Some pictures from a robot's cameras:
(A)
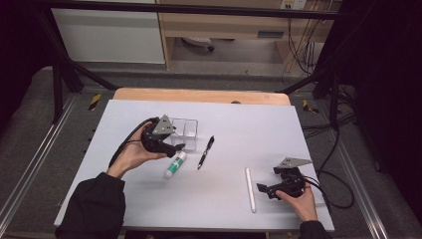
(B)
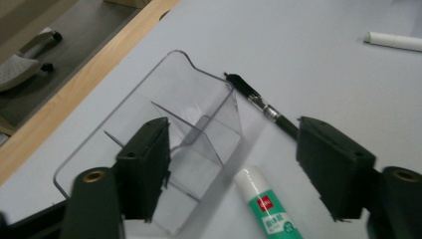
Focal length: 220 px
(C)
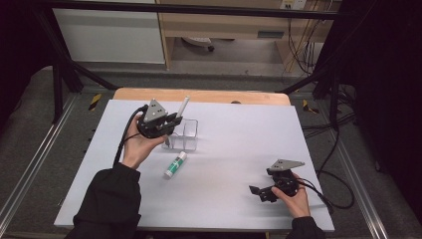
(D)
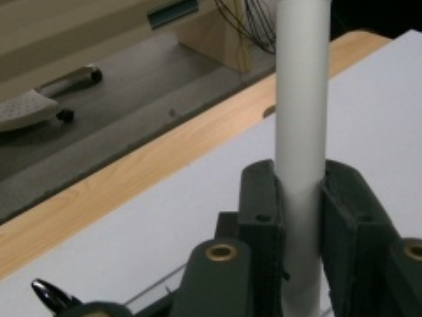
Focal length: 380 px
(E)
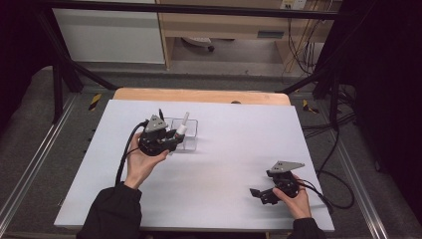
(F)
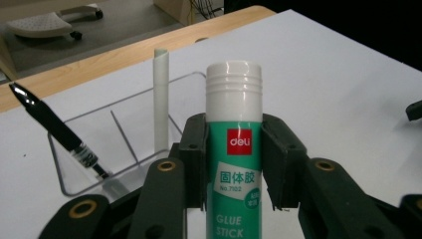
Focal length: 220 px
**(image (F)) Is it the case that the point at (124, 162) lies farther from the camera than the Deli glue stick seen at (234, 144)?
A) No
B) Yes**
B) Yes

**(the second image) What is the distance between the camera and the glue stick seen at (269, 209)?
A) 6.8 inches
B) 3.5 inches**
A) 6.8 inches

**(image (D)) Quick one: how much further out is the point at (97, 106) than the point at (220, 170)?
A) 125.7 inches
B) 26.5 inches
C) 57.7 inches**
C) 57.7 inches

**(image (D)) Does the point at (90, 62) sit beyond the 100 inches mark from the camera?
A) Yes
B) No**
B) No

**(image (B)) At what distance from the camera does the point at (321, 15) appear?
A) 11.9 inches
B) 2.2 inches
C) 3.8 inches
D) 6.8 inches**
A) 11.9 inches

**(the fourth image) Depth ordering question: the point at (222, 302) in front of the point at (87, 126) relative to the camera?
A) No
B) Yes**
B) Yes

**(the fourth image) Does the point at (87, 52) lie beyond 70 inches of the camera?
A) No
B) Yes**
A) No

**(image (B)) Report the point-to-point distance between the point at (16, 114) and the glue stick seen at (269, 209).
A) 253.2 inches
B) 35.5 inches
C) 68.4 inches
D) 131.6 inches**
C) 68.4 inches

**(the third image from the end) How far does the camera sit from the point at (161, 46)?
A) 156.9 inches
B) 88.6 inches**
B) 88.6 inches

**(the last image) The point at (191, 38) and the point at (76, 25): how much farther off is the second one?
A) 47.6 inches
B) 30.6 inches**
A) 47.6 inches

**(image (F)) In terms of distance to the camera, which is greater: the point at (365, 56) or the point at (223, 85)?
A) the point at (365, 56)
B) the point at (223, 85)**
A) the point at (365, 56)

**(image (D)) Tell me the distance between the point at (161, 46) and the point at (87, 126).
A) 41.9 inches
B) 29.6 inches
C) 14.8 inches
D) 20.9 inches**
B) 29.6 inches

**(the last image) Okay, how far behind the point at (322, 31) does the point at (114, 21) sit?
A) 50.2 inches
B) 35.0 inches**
A) 50.2 inches

